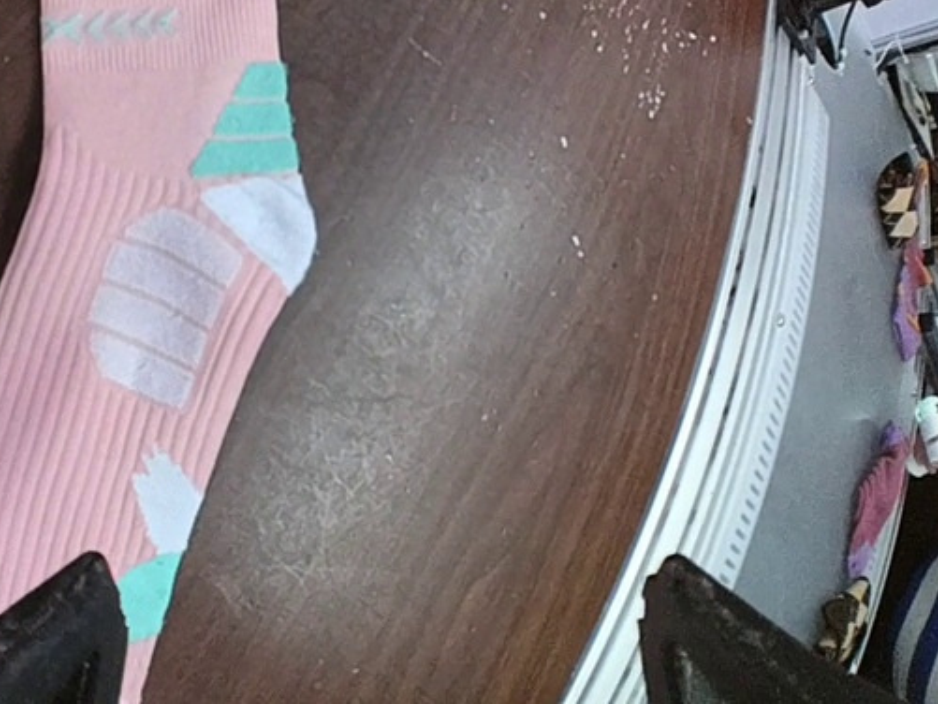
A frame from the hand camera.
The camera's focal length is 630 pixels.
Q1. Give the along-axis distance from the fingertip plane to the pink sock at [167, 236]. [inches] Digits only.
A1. 4.7

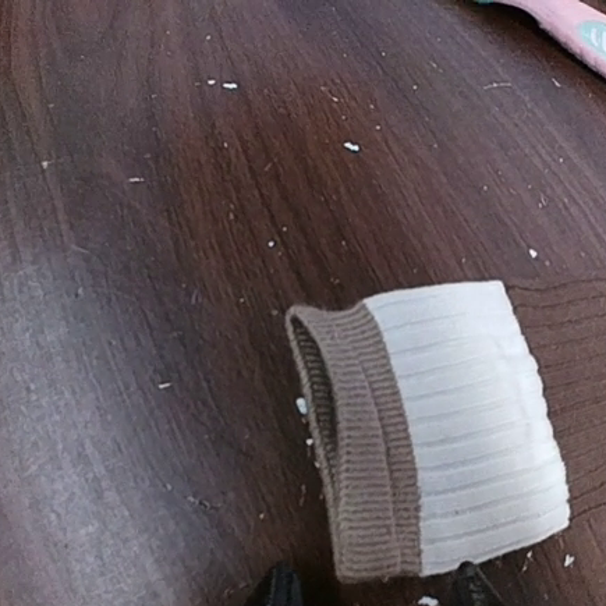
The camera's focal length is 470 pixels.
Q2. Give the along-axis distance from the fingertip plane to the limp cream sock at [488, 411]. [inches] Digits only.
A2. 1.8

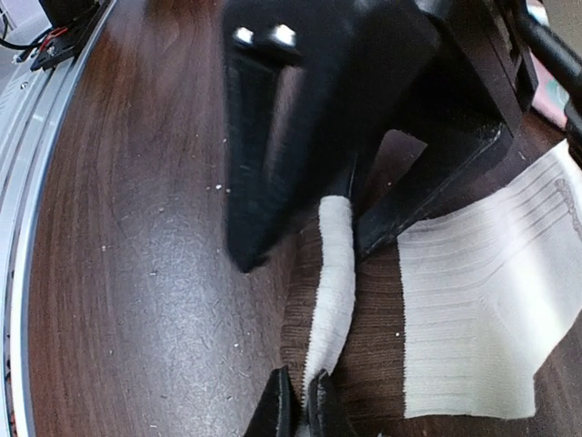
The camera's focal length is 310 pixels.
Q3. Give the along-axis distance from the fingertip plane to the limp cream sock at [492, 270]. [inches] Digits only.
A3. 1.2

